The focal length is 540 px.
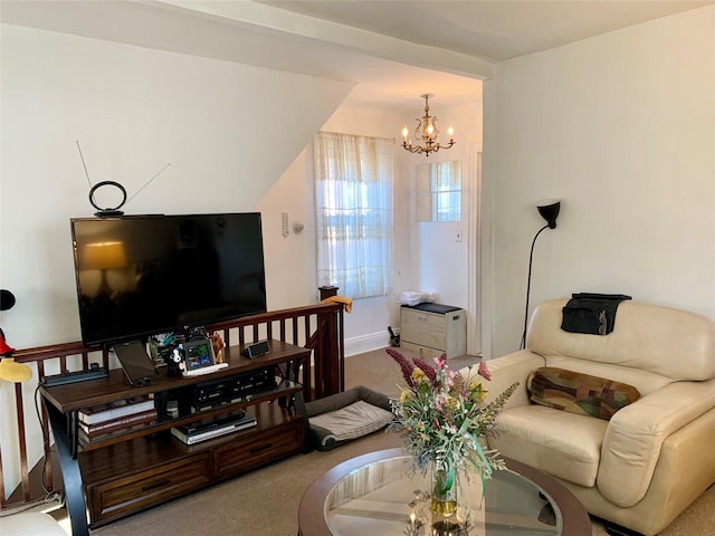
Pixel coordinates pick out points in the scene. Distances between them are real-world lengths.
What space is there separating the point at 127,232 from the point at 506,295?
261 cm

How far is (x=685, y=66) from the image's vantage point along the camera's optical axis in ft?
9.70

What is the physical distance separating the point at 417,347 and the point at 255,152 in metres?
3.03

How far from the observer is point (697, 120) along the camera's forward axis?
2934mm

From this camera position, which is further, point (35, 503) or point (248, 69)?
point (248, 69)

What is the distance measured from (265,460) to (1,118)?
2.29m

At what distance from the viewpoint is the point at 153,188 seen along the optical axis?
330 cm

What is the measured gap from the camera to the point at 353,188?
18.2 ft

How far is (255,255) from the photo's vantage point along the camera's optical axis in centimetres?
323

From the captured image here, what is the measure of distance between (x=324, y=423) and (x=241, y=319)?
2.92ft

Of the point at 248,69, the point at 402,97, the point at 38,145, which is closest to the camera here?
the point at 38,145

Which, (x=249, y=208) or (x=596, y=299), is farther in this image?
(x=249, y=208)

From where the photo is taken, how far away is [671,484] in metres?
2.30

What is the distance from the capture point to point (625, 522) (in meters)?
2.41

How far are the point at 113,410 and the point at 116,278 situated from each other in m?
0.64

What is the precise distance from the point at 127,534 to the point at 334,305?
1.91 m

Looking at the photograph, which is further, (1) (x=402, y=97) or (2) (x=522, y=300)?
(1) (x=402, y=97)

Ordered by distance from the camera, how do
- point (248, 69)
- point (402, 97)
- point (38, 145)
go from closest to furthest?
point (38, 145)
point (248, 69)
point (402, 97)

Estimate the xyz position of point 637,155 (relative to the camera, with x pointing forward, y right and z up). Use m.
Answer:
(3.19, 1.65, 0.66)

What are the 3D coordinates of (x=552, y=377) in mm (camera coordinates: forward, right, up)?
(3000, 1079, -609)

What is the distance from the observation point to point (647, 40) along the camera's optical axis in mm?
3082

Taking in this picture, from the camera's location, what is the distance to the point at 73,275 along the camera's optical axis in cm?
304

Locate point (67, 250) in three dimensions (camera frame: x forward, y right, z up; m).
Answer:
(3.02, -1.62, 0.10)
